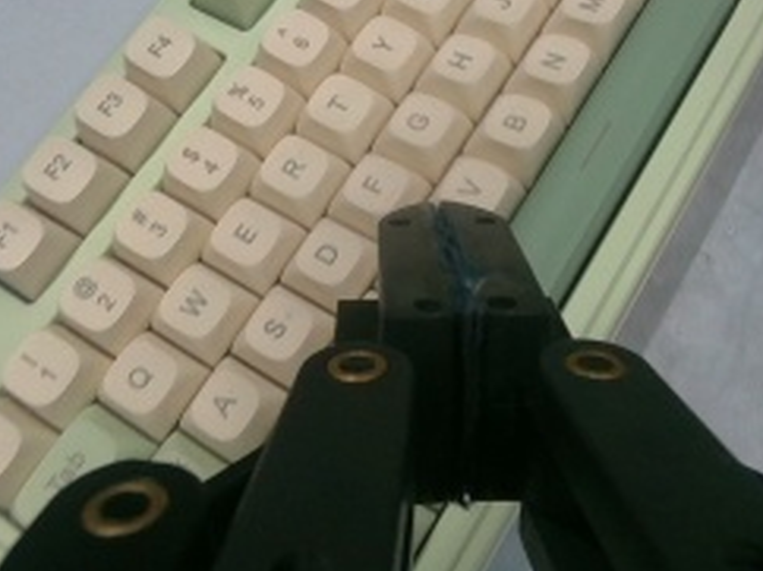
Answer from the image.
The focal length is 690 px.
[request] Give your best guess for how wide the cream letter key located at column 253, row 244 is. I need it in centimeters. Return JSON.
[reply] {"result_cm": 1.8}
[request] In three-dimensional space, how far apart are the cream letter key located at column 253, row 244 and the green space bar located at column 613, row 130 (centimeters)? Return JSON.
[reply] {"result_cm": 8.2}
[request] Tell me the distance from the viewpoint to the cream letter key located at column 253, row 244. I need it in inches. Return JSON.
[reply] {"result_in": 5.9}
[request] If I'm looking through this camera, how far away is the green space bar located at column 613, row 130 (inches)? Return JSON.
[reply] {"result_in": 5.9}
